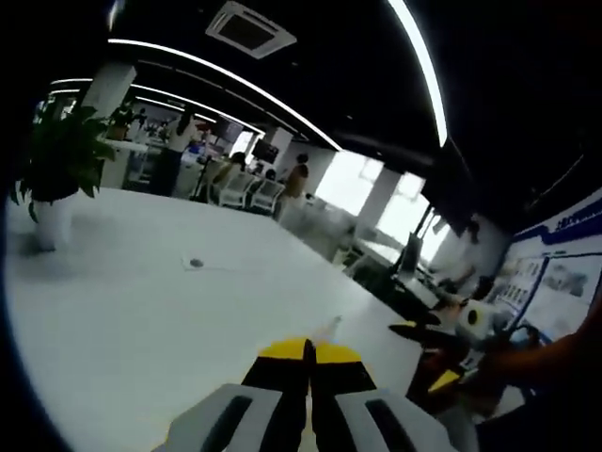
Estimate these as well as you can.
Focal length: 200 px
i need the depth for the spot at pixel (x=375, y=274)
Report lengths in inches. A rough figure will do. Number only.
90
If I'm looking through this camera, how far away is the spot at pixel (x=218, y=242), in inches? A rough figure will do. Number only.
26
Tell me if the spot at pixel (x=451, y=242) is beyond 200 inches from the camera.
no
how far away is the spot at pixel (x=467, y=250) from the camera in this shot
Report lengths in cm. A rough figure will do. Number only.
319
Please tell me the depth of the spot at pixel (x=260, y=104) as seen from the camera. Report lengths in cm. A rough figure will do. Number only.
412
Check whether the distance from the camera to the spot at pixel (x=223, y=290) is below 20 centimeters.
no
